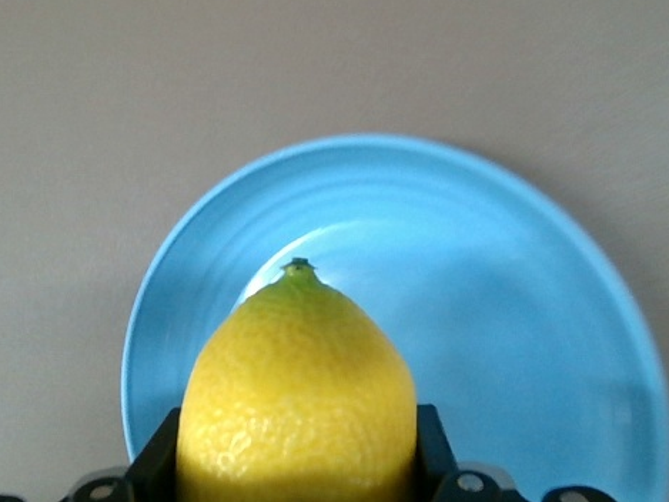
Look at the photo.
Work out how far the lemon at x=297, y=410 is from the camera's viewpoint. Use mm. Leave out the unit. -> 115
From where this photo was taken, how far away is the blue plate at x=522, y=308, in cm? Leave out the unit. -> 18.2
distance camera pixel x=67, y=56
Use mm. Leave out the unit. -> 258
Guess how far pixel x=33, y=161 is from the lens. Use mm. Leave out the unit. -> 266
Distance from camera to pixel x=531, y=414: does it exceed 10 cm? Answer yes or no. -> Yes
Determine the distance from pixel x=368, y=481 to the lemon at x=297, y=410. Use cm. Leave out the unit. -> 2.1
